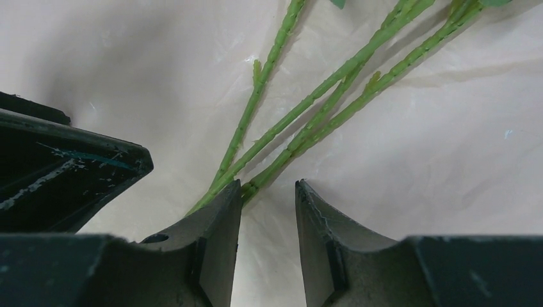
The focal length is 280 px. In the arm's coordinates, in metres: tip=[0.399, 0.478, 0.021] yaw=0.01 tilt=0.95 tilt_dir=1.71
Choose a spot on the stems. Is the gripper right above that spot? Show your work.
Stems: pixel (314, 125)
Going straight down, the gripper lands at: (268, 185)
Offset right in the image ≈ 0.025 m
Offset up in the image ≈ 0.033 m
Image right, in the arm's axes = (cos(yaw), sin(yaw)) = (cos(0.01), sin(0.01)) = (1.000, 0.010)
Image up, in the arm's axes = (-sin(yaw), cos(yaw)) = (-0.010, 1.000)
Move = offset right × image right + offset up × image up = 0.025 × (1.000, 0.010) + 0.033 × (-0.010, 1.000) = (0.025, 0.033) m
New position = tip + move = (0.399, 0.478) + (0.025, 0.033) = (0.424, 0.511) m
Distance to move = √(0.025² + 0.033²) = 0.041 m
Lined up (within 0.02 m)? 0.041 ≥ 0.02, so no
